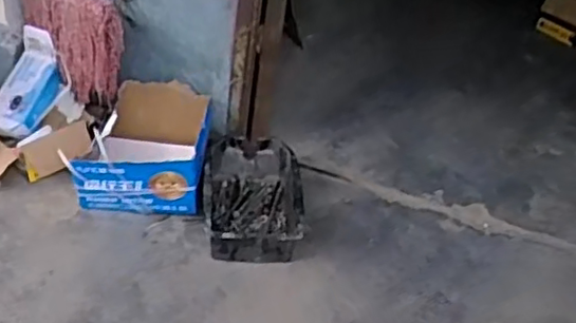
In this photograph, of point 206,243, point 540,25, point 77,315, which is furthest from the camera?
point 540,25

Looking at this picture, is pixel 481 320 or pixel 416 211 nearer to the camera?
pixel 481 320

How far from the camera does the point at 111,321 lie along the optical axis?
1476mm

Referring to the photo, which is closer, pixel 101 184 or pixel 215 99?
pixel 101 184

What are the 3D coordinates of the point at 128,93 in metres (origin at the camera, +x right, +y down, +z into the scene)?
(-0.412, -0.175, 1.723)

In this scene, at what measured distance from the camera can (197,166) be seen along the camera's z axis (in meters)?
1.621

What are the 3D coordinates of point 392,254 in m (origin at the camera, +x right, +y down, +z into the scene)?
(0.262, 0.236, 1.690)

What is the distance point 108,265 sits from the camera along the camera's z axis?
5.211 feet

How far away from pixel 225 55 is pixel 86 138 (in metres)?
0.417

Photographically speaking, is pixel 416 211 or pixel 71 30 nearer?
pixel 71 30

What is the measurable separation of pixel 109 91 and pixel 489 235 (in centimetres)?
107.4

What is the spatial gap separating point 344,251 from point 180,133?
532 millimetres

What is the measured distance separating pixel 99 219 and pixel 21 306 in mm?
294

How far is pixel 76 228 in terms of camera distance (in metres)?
1.579

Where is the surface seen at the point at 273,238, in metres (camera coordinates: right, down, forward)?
(-0.036, 0.182, 1.583)

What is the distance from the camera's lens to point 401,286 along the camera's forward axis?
64.70 inches

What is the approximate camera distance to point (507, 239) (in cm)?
183.1

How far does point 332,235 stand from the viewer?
72.06 inches

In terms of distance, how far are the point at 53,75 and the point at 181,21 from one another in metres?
0.386

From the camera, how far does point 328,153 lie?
1965 millimetres

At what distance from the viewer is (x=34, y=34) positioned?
178.2cm

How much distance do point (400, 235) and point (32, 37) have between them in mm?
1111

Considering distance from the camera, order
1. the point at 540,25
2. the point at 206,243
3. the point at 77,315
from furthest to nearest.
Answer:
the point at 540,25
the point at 206,243
the point at 77,315
